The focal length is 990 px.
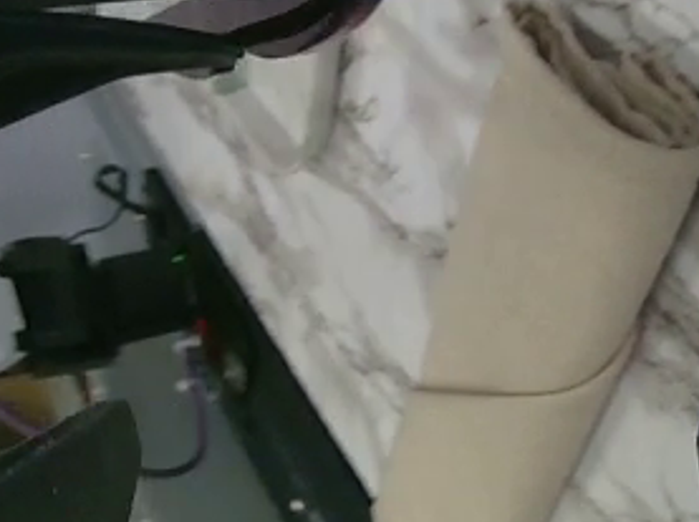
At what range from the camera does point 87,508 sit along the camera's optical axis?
5.23 inches

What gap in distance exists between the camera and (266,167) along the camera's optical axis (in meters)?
0.57

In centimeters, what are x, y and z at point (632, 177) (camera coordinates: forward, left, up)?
(25.4, -7.4, 2.2)

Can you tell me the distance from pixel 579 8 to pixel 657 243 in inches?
3.24

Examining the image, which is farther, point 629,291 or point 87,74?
point 629,291

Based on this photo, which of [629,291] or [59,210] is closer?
[629,291]

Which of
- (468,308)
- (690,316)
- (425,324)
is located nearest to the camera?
(690,316)

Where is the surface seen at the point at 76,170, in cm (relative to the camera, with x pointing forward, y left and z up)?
(99.1, 26.0, 8.7)

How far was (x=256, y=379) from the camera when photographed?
0.66m

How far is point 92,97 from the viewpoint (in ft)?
2.95

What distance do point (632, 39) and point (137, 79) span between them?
53.5 cm

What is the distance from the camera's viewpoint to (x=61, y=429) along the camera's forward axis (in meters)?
0.13

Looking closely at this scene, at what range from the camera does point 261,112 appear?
53.1 centimetres

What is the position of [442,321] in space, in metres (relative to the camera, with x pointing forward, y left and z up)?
(0.374, -0.036, -0.023)

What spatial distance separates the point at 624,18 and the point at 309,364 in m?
0.34

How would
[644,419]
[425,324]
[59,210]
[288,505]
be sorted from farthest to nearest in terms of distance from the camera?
[59,210] → [288,505] → [425,324] → [644,419]

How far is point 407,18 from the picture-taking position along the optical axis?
39.4cm

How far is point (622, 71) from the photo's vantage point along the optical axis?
0.916 ft

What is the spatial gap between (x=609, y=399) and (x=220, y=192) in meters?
0.37

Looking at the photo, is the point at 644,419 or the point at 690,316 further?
the point at 644,419

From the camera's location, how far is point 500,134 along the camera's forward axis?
313 millimetres

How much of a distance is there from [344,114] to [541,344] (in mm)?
189

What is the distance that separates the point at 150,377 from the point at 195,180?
1.001 feet
